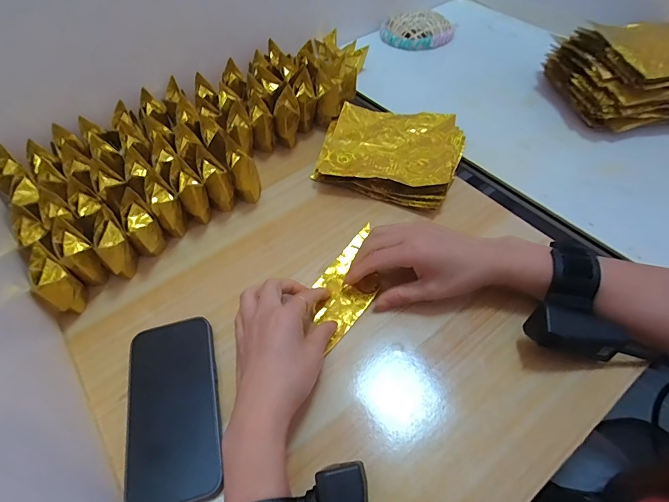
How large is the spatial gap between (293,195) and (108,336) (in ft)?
0.825

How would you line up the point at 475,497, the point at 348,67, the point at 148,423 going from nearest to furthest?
the point at 475,497 → the point at 148,423 → the point at 348,67

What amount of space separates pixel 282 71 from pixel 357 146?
176mm

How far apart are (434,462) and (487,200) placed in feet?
0.945

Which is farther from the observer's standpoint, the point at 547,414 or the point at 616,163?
the point at 616,163

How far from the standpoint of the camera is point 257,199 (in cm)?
46.3

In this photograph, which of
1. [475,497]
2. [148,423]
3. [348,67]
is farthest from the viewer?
[348,67]

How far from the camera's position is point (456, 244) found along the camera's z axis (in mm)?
344

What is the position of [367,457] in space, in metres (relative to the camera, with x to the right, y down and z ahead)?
(0.025, 0.158, 0.291)

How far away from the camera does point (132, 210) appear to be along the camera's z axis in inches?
15.63

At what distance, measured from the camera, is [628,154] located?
1.572ft

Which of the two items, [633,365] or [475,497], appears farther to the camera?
[633,365]

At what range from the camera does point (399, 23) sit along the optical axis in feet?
2.140

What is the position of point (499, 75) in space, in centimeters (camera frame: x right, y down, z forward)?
(26.6, -28.4, 61.9)

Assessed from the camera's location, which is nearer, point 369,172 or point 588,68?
point 369,172

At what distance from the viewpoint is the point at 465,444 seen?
0.966 feet

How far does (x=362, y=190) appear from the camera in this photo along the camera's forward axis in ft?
1.490

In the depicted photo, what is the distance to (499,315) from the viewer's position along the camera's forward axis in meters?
0.354

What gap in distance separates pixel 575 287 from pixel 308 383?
234 mm

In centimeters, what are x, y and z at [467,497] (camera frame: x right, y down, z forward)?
(9.4, 17.6, 27.2)

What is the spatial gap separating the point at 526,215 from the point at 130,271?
0.449m

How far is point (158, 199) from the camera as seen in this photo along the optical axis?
1.345 feet

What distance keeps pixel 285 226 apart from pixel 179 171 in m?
0.132
